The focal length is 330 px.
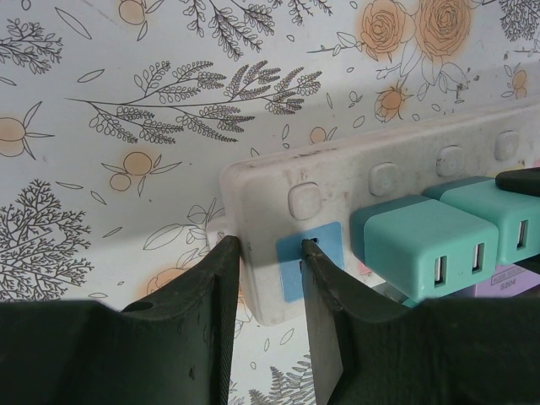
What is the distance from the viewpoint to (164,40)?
0.447 ft

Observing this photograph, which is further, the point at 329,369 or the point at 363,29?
the point at 363,29

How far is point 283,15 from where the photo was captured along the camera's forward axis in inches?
5.93

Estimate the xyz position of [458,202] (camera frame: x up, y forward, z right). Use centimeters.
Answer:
(0.0, 14.8, 8.6)

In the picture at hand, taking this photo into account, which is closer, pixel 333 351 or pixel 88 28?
pixel 333 351

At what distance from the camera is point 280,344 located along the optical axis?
0.202m

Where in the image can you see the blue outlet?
[295, 266]

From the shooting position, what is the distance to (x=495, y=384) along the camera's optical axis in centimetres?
2.9

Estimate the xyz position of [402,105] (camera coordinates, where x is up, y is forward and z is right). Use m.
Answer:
(0.056, 0.187, 0.077)

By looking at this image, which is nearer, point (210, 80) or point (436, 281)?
point (436, 281)

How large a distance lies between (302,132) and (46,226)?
4.91 inches

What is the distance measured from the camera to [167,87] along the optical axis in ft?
0.464

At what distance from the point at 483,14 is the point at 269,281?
19.6 centimetres

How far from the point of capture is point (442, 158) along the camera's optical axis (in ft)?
0.547

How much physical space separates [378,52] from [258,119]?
0.075 meters

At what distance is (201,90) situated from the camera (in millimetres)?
147

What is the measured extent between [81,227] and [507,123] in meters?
0.222

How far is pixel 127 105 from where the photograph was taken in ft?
0.452
